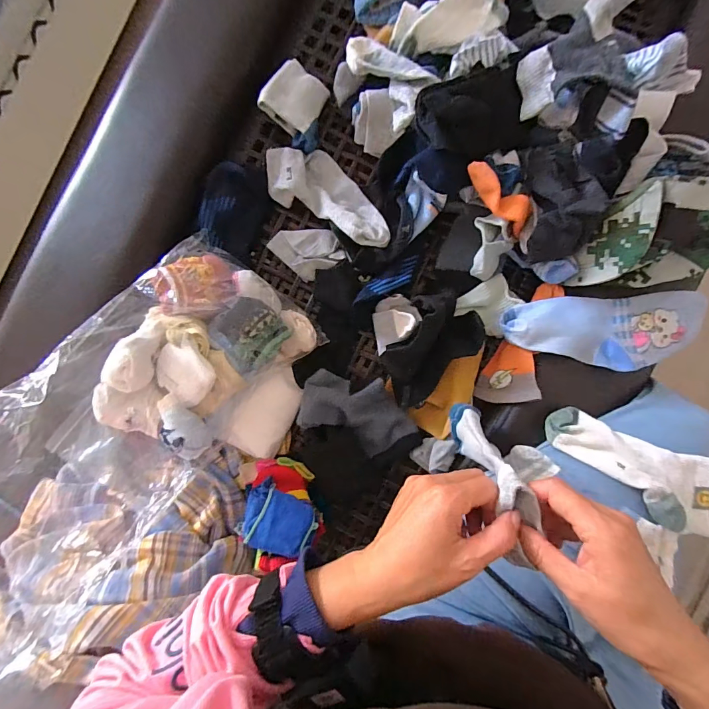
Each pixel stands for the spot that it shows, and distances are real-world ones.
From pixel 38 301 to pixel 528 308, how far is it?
2.014 feet

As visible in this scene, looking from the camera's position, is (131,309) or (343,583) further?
(131,309)

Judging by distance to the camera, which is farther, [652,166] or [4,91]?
[4,91]

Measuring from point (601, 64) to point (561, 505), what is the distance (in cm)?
39.9

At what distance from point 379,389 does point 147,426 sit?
0.287 meters

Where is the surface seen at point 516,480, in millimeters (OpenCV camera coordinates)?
(112, 87, 256)

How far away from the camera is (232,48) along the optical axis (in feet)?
1.588

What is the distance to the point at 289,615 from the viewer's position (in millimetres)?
247

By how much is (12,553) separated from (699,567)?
4.192 ft

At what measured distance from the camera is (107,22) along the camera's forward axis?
0.957 meters

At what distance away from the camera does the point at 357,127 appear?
1.654 ft

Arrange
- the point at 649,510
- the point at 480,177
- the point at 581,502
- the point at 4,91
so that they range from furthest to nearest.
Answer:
the point at 4,91, the point at 480,177, the point at 649,510, the point at 581,502

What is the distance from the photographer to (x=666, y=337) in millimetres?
424

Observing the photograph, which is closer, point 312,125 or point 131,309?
point 131,309

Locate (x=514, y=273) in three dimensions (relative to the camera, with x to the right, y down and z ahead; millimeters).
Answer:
(218, -109, 502)

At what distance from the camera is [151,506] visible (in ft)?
1.390

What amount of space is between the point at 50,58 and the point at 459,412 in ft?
4.041

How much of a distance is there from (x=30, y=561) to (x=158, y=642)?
0.298 m

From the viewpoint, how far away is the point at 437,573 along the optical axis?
23.7 centimetres

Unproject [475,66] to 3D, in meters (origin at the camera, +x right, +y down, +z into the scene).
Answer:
(0.132, -0.313, 0.403)

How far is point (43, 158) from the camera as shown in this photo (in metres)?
0.973

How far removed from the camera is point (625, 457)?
371 millimetres

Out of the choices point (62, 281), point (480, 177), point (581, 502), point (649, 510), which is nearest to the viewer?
point (581, 502)
